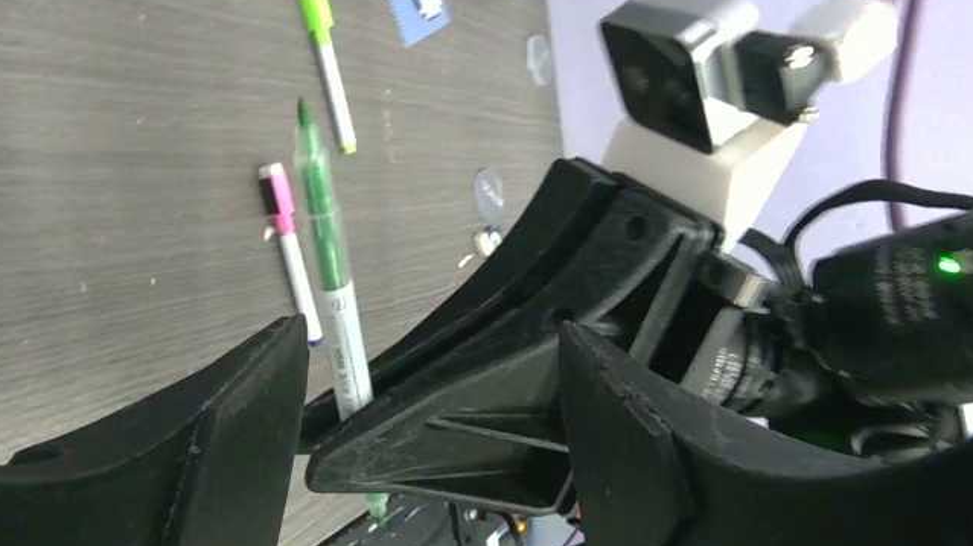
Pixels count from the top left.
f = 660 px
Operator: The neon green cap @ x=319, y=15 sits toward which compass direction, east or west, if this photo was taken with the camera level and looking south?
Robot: east
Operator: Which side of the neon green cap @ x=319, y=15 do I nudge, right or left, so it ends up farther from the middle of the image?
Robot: right
